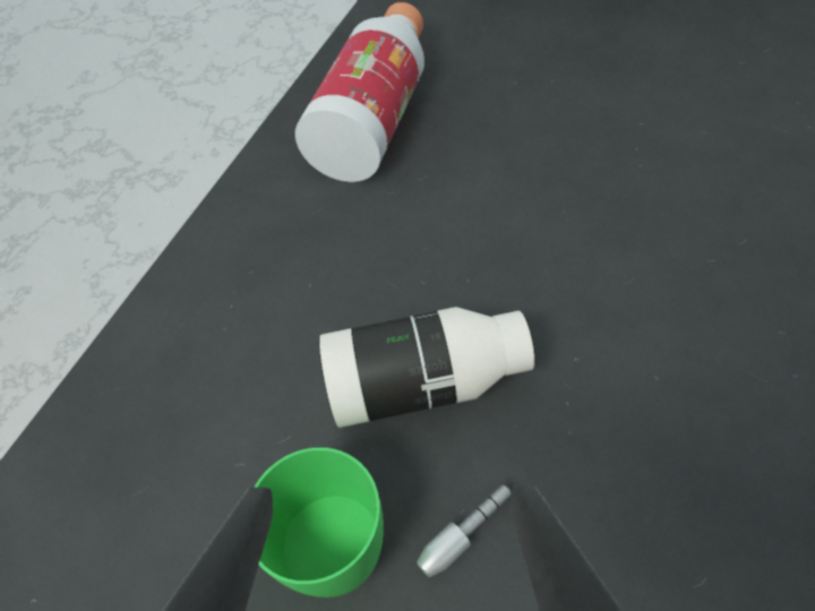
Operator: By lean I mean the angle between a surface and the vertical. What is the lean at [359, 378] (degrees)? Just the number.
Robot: 55
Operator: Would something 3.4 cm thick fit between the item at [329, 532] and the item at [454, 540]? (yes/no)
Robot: No.
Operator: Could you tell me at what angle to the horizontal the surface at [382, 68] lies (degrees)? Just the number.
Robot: 34
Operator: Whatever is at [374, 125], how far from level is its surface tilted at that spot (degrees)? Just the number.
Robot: 59
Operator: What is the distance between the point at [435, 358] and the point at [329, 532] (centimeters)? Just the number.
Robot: 9.3
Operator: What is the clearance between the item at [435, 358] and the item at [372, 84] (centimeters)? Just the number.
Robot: 13.1
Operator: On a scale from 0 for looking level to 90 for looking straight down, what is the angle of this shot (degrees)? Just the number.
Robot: 53
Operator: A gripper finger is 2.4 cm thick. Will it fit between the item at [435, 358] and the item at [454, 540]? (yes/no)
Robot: Yes.
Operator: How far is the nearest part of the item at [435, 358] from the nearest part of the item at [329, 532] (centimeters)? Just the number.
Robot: 2.3
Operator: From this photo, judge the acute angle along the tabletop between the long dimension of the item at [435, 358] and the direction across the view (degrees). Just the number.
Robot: 11
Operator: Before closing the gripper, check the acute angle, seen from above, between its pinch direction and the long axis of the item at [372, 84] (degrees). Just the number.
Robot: 72
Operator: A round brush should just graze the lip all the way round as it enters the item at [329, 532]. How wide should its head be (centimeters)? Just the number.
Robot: 5.2
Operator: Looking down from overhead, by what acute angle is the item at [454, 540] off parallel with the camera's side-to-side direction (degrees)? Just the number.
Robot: 41
